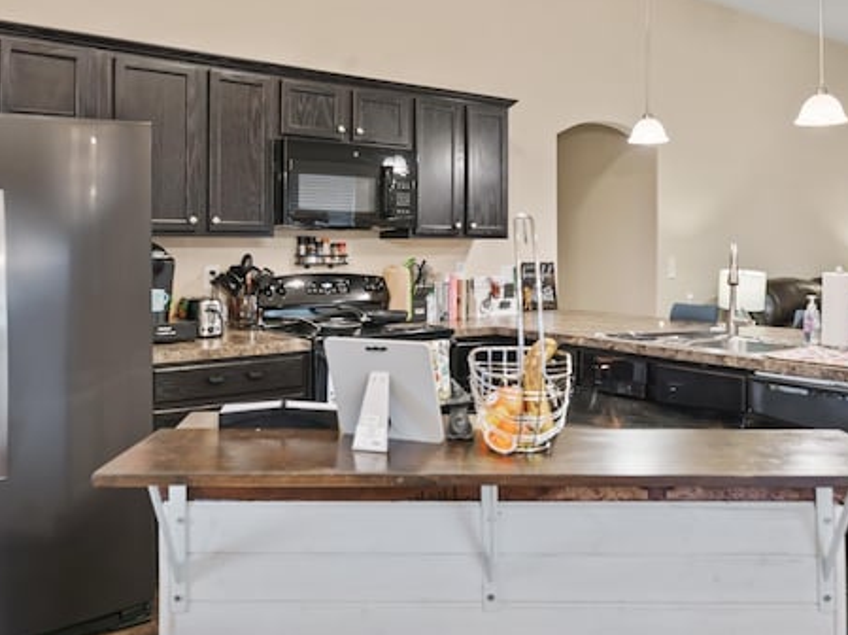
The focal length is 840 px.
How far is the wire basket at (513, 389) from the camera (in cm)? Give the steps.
Opposite edges: (538, 339), (537, 453)
Real size ≈ 23.4 cm
Size in pixels = √((538 - 537)² + (453 - 339)²) = 114 px
Depth = focal length · real size / size in pixels = 840 · 23.4 / 114 = 172.4 cm
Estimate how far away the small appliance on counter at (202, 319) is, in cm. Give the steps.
Opposite edges: (175, 318), (225, 318)
Real size ≈ 22.2 cm
Size in pixels = 225 - 175 = 50 px
Depth = focal length · real size / size in pixels = 840 · 22.2 / 50 = 373.0 cm
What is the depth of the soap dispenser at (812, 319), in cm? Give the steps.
Opposite edges: (811, 295), (811, 344)
Real size ≈ 20.5 cm
Size in pixels = 344 - 295 = 49 px
Depth = focal length · real size / size in pixels = 840 · 20.5 / 49 = 351.4 cm
